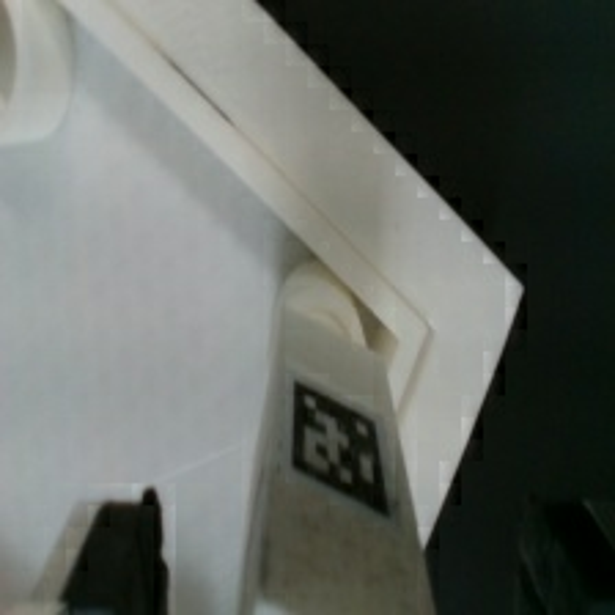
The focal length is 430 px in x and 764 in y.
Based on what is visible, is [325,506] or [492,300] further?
[492,300]

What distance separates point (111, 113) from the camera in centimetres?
15.2

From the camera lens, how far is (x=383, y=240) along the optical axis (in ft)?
0.440

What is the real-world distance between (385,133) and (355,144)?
0.099 feet

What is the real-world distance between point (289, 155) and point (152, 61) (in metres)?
0.042

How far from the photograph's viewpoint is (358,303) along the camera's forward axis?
0.473ft

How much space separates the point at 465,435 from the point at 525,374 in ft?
0.139

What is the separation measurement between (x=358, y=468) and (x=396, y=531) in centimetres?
1.1

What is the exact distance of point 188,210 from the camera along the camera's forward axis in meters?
0.158

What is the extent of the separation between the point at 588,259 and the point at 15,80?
0.193 metres

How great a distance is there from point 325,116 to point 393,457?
0.061 meters

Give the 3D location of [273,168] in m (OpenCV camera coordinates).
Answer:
(-0.012, -0.023, 0.131)

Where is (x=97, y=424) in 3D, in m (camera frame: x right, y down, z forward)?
(-0.082, 0.026, 0.167)

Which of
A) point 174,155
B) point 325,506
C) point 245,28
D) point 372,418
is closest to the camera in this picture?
point 325,506

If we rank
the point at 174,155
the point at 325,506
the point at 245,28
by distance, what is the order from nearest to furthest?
the point at 325,506 → the point at 245,28 → the point at 174,155

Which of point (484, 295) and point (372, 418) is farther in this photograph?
point (484, 295)

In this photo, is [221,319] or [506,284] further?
[221,319]

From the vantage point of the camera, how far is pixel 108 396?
166 millimetres

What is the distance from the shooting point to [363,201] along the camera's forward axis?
13.2cm

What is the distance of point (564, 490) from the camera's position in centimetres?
17.5

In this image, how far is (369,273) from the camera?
0.136 meters

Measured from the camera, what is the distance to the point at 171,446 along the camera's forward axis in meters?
0.169

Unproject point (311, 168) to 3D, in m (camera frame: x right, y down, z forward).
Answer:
(0.000, -0.023, 0.131)
